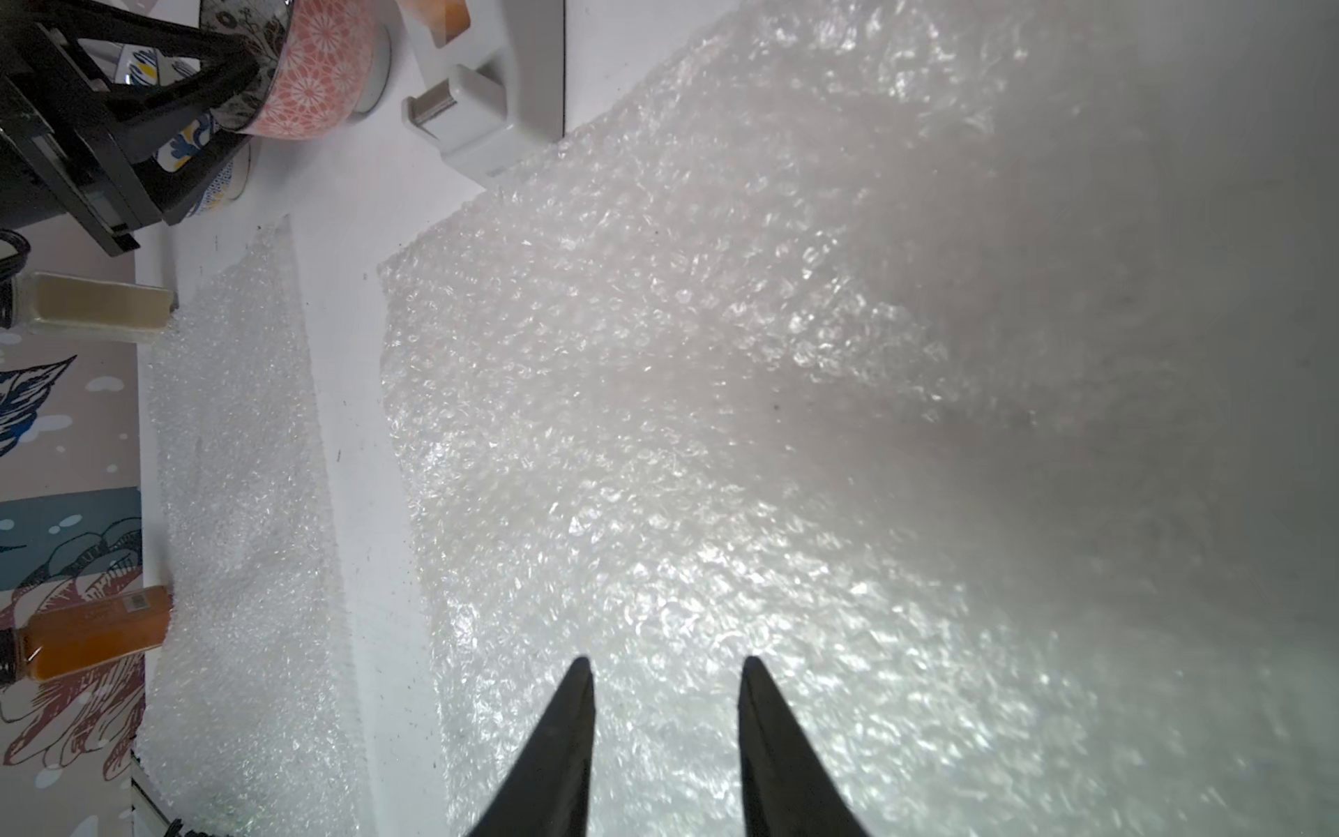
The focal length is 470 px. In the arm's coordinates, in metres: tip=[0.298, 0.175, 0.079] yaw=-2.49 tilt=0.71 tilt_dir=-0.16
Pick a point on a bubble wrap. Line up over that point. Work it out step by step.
Bubble wrap: at (797, 399)
Going straight down, the gripper lands at: (774, 587)
Gap right in the picture ≈ 0.009 m
Gap up in the picture ≈ 0.058 m
Picture right, in the arm's axes = (cos(yaw), sin(yaw)) = (cos(-2.49), sin(-2.49)) = (-0.795, -0.606)
Picture up, in the arm's axes = (-sin(yaw), cos(yaw)) = (0.606, -0.795)
Move = gap right × picture right + gap up × picture up = 0.009 × (-0.795, -0.606) + 0.058 × (0.606, -0.795) = (0.028, -0.052) m
New position = tip + move = (0.298, 0.175) + (0.028, -0.052) = (0.326, 0.123) m
Length of the move = √(0.028² + (-0.052)²) = 0.059 m
Already lined up (within 0.02 m)? 0.059 ≥ 0.02, so no
